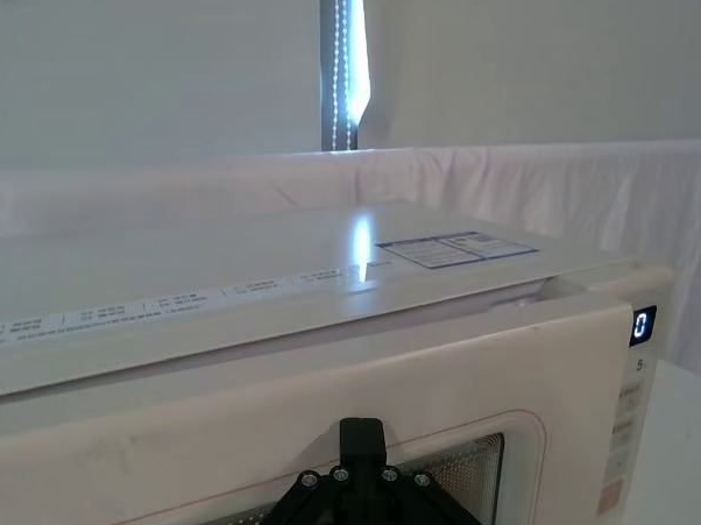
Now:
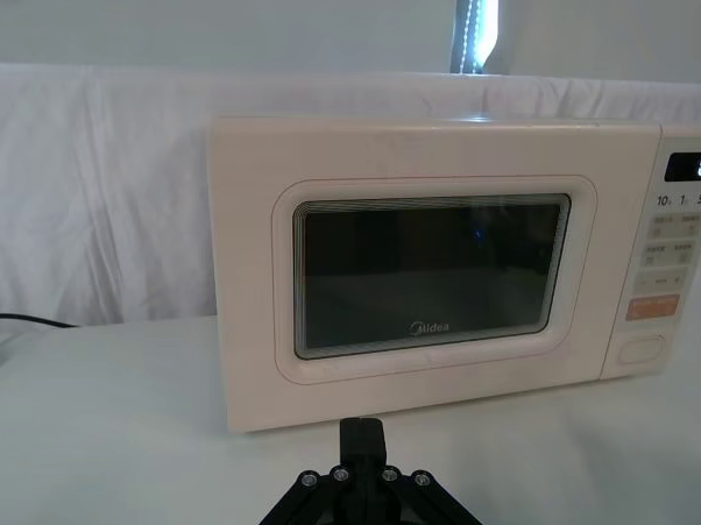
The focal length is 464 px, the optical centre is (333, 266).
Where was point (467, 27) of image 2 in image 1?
[335, 84]
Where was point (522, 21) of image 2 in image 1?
[396, 75]
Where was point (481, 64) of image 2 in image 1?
[356, 123]
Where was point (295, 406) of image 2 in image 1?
out of view
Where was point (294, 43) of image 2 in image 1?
[118, 112]
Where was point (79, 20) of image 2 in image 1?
out of view
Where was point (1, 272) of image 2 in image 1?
out of view
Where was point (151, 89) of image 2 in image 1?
out of view
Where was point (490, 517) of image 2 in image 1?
out of view
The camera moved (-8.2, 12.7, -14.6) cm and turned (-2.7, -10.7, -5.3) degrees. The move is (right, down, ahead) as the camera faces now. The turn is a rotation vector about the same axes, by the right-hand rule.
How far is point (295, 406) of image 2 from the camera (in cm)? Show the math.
Match in image 1: out of view, so can't triangulate
Depth by eye ≈ 36.3 cm
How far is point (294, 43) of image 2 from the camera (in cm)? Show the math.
Match in image 1: (118, 112)
Lens distortion: small
With the camera's turn undone = (118, 112) rotated by (2.7, 10.7, 5.3) degrees = (228, 83)
Disparity in x = 228 - 294 = -66 px
Pixels from centre = 228 - 333 = -105 px
Depth = (focal length · move right - pixels from centre · move ahead) / disparity = (464 · (-8.2) - (-105) · (-14.6)) / (-66) = (-3804.8 - 1533) / (-66) = -5337.8 / (-66) = 80.9 cm
